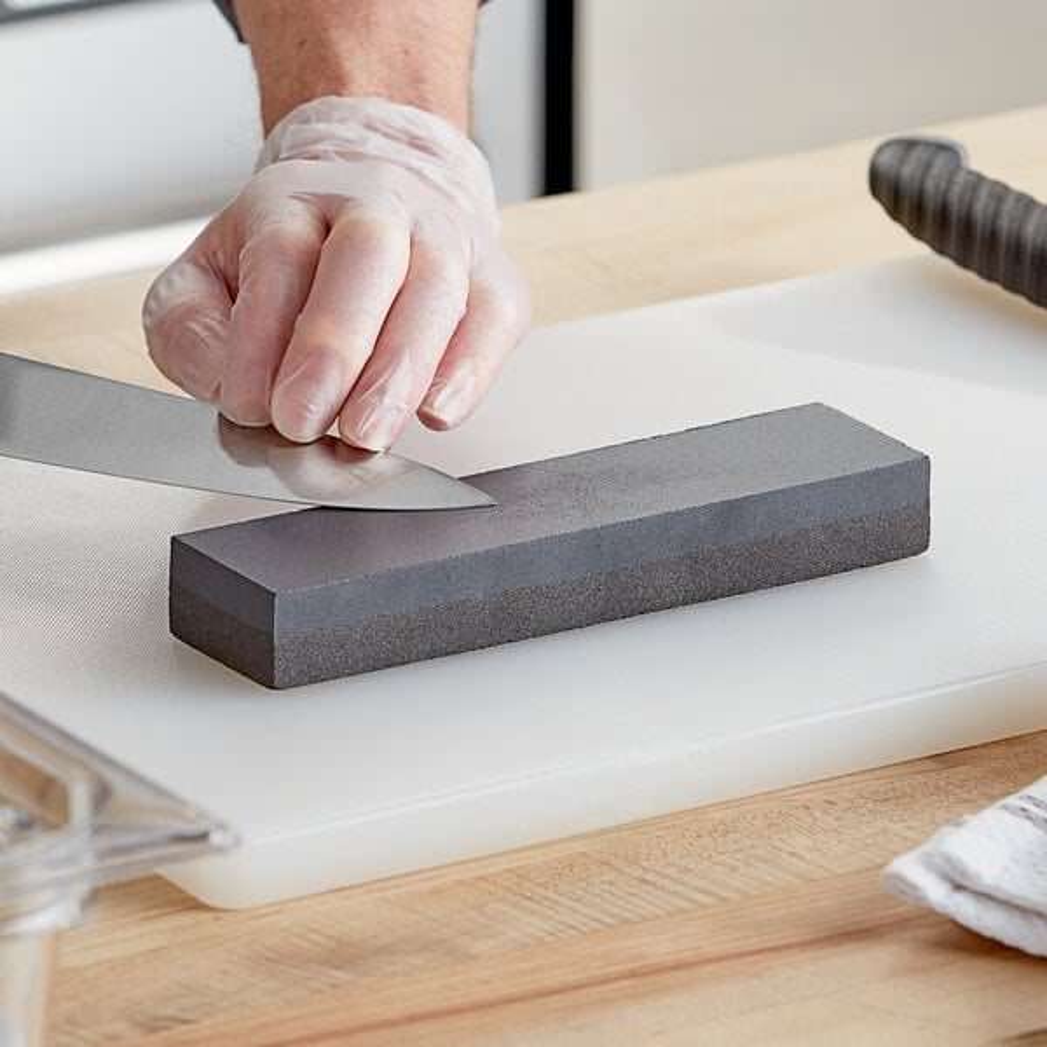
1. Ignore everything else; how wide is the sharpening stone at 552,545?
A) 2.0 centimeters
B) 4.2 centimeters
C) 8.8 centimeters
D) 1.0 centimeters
B
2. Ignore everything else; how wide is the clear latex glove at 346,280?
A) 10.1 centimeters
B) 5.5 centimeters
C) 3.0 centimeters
A
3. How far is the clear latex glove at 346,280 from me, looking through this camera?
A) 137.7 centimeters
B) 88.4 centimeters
B
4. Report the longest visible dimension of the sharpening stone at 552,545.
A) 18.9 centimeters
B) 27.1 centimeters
A
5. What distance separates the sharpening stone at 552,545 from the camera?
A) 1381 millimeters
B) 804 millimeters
B
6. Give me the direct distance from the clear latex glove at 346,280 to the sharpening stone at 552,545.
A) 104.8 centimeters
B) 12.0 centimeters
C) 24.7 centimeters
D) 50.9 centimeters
B
